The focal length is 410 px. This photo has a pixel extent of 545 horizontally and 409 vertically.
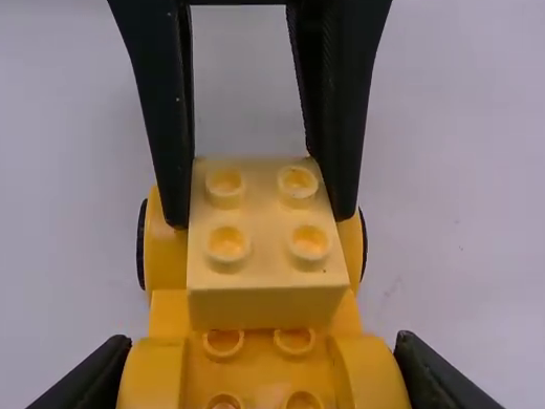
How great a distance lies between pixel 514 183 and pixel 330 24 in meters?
0.124

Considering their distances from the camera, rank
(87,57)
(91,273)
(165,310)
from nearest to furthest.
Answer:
(165,310), (91,273), (87,57)

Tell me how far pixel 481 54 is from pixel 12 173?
0.809ft

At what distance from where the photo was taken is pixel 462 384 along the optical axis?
0.072 m

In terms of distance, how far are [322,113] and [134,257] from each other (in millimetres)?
73

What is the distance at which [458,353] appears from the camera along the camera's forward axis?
0.120 metres

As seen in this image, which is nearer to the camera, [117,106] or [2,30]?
[117,106]

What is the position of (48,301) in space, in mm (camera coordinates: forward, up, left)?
(117, -28, 66)

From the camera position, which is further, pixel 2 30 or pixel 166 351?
pixel 2 30

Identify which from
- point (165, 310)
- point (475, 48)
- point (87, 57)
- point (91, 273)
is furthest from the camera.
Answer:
point (475, 48)

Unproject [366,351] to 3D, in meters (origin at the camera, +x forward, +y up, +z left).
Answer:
(0.084, -0.030, -0.019)

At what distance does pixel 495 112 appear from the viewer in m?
0.202

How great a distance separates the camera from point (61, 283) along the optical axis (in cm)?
12.1

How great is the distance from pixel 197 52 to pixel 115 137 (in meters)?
0.074

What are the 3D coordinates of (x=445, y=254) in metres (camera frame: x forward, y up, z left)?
(0.143, -0.017, -0.060)

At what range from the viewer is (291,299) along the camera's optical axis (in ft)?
0.288

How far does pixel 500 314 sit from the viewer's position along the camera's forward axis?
5.12 inches

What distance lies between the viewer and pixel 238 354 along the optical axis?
0.090 metres

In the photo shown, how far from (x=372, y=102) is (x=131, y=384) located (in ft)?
0.545

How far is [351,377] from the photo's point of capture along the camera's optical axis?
0.079 meters

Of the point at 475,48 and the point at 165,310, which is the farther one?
the point at 475,48

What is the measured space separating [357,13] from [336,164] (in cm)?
3.1

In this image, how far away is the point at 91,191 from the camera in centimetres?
14.6
